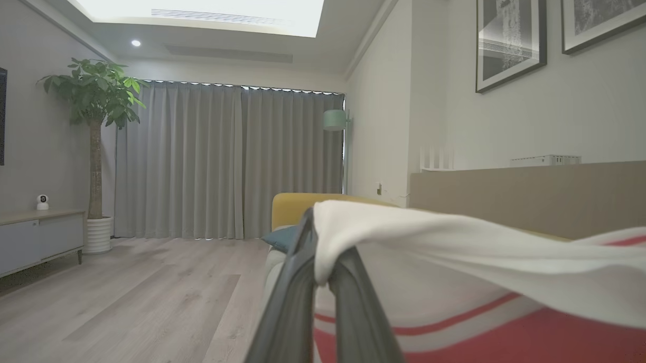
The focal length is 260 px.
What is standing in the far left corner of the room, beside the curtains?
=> It is a tall potted tree with green leaves.
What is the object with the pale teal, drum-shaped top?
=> It is a lamp.
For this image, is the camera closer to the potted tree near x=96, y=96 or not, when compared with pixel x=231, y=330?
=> nope
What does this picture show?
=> A gripper holds a piece of white and red striped fabric in a living room with a potted tree, grey curtains, a low cabinet and framed pictures on the wall.
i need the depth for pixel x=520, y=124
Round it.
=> The estimated depth of pixel x=520, y=124 from the camera is 1.2 m.
